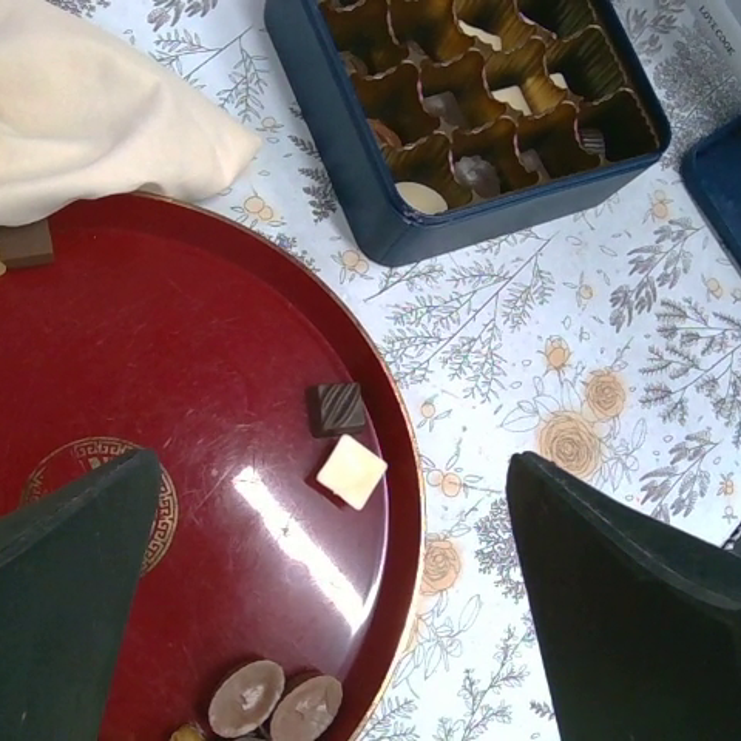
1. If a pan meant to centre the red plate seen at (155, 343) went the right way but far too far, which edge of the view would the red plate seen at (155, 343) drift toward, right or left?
right
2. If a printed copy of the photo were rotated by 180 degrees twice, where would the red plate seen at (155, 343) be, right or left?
left
